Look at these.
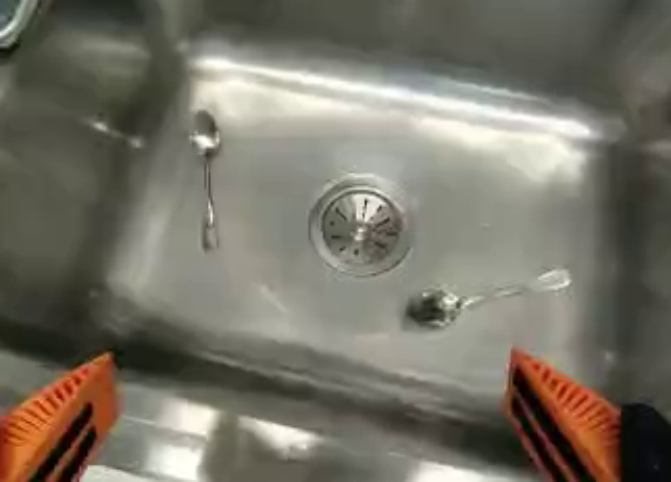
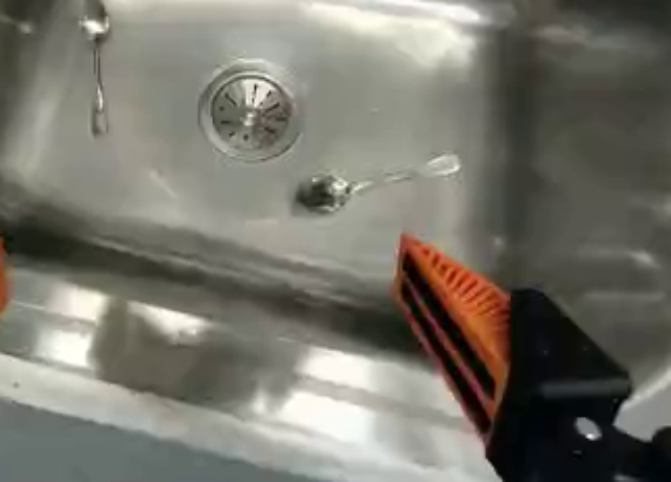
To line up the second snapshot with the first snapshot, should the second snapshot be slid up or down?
down
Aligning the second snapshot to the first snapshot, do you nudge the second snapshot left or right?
right
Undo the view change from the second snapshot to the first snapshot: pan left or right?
right
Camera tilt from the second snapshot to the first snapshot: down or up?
up
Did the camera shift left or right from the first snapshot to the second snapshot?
right
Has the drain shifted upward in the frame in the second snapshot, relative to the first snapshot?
yes
